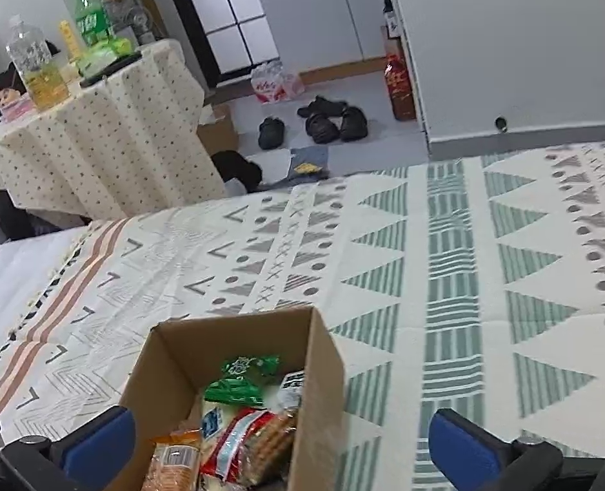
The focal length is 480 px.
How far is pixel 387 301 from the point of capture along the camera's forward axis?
1.606 ft

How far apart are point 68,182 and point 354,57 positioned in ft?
6.92

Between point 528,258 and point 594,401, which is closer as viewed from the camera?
point 594,401

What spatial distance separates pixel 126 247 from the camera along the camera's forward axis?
776 mm

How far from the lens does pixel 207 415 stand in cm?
38.2

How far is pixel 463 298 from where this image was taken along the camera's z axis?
45.8cm

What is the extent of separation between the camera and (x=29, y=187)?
90.9 centimetres

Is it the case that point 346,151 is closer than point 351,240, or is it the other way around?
point 351,240

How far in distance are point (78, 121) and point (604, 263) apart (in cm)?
92.1

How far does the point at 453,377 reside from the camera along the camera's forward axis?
0.38m

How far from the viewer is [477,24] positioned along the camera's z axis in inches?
53.54

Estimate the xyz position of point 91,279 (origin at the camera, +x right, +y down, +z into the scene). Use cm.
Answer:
(-34.1, 5.1, 72.8)

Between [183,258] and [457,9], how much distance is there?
1.22 meters

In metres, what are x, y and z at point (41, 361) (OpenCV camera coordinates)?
(-0.359, 0.154, 0.580)

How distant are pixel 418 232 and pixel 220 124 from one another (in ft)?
5.73

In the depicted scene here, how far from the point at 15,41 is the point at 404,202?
819 millimetres

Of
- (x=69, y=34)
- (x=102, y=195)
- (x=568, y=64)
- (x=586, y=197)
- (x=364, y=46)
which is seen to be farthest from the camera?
(x=364, y=46)

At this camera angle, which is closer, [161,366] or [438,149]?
[161,366]

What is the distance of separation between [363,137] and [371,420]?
1.67m

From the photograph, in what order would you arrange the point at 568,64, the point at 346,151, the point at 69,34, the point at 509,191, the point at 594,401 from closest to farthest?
1. the point at 594,401
2. the point at 509,191
3. the point at 69,34
4. the point at 568,64
5. the point at 346,151

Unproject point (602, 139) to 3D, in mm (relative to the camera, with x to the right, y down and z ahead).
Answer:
(1028, -388, 1394)

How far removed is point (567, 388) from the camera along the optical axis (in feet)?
1.10

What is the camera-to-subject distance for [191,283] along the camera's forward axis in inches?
25.03
